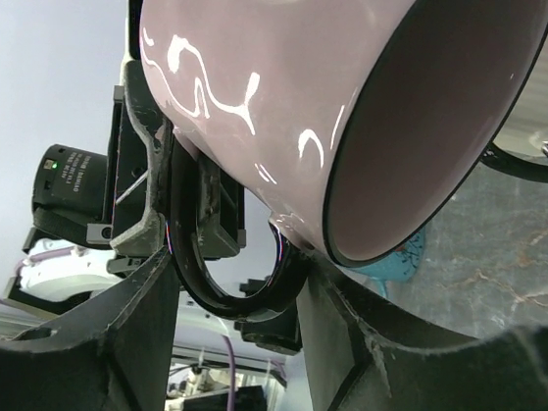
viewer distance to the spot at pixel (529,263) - 0.29 metres
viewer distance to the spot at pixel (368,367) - 0.06 metres
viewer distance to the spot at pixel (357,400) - 0.07 metres
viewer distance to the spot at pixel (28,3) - 0.71 metres
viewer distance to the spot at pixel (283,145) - 0.09 metres
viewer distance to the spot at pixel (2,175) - 0.77 metres
